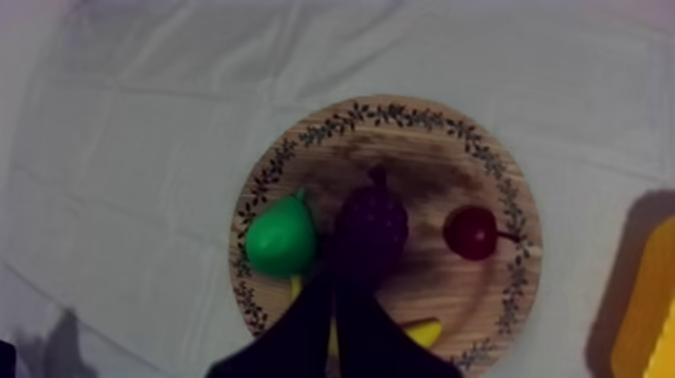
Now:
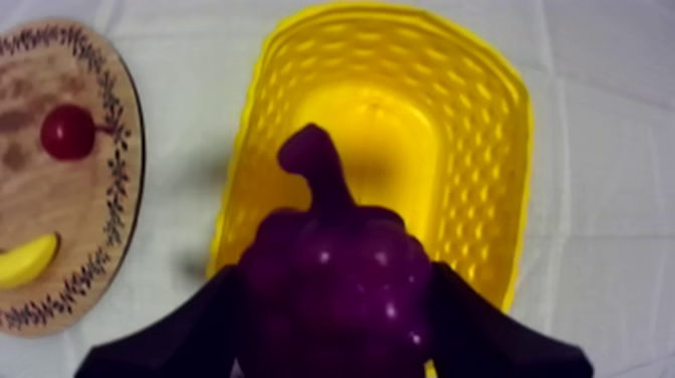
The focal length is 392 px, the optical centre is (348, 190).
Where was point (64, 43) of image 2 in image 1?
[453, 135]
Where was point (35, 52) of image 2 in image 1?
[412, 133]
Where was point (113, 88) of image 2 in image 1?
[515, 198]
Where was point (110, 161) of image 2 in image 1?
[511, 265]
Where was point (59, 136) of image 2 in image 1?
[479, 238]
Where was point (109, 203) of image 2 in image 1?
[505, 301]
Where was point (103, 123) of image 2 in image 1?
[504, 228]
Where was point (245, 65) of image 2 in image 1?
[614, 196]
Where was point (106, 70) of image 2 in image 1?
[508, 179]
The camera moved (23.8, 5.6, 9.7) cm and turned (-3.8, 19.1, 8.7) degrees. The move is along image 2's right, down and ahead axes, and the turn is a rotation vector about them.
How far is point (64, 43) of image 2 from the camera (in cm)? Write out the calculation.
Same point in image 1: (453, 135)
Lens distortion: too large to triangulate
Depth ≈ 28.2 cm
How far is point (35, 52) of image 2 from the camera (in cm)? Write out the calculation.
Same point in image 1: (412, 133)
Lens distortion: too large to triangulate
Depth ≈ 27.9 cm
